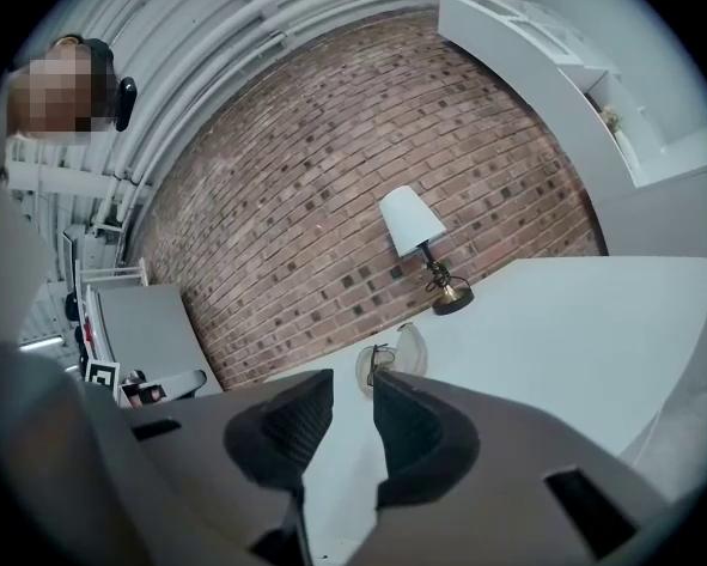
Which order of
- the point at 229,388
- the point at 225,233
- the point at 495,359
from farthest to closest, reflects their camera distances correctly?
the point at 229,388 > the point at 225,233 > the point at 495,359

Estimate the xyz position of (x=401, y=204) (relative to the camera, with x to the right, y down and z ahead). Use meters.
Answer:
(0.132, -0.218, 0.465)

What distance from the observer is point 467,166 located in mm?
548

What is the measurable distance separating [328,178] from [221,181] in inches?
25.92

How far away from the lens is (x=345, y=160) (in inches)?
25.51

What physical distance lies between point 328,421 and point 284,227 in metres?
0.76

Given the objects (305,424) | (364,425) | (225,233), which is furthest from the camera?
(225,233)

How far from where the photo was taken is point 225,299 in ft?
2.76

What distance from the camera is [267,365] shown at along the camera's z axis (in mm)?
813

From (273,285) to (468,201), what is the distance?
0.86 meters

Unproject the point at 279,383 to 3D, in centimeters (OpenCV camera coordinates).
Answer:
(-3.9, 5.3, 8.4)

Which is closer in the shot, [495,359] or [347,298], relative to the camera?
[495,359]

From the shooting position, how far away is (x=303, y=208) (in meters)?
0.70

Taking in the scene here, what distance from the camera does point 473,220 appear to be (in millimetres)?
567

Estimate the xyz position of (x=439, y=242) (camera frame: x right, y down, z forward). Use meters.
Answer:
(0.308, -0.146, 0.603)

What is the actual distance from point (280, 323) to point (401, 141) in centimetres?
92.1

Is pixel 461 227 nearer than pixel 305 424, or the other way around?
pixel 305 424

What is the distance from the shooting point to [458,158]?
0.55 meters

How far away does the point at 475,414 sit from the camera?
0.05m

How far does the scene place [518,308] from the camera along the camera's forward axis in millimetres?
283

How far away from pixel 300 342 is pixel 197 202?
1048 mm

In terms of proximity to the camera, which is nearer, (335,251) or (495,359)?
(495,359)

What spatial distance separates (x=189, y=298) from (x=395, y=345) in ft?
4.11
